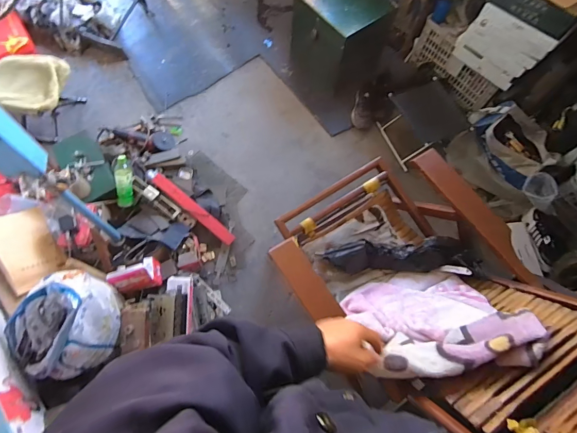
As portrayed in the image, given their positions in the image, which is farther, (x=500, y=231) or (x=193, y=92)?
(x=193, y=92)

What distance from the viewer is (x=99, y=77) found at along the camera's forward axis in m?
1.503

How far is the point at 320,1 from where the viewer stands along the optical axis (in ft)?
4.484

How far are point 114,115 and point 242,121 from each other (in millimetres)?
549

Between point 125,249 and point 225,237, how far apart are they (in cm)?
35.2

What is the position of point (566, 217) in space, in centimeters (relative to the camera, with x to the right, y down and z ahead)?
(93.9, -0.1, 127.4)

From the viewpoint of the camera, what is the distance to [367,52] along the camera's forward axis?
140.3cm

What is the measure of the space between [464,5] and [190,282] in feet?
4.627

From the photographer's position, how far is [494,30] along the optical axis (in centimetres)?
120.1

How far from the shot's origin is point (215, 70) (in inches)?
63.23

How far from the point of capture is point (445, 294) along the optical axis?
3.182ft

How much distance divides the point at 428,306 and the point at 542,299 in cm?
24.0

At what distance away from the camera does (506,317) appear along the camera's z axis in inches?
31.83

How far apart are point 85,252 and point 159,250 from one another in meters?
0.235

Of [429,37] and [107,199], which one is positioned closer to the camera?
[107,199]

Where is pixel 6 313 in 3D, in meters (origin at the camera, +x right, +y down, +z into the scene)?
(-0.794, 0.272, 0.963)

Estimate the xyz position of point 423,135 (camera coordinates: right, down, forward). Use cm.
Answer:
(54.3, -33.0, 146.4)

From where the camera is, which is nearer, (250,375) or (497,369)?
(250,375)

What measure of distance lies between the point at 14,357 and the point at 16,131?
1.938 feet

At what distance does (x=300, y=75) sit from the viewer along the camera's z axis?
1571mm

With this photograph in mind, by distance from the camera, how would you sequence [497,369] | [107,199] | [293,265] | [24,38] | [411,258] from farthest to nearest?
1. [24,38]
2. [107,199]
3. [411,258]
4. [293,265]
5. [497,369]

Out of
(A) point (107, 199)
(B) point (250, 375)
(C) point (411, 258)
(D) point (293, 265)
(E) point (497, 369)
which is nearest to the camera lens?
(B) point (250, 375)

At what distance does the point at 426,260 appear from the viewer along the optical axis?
1.054 metres
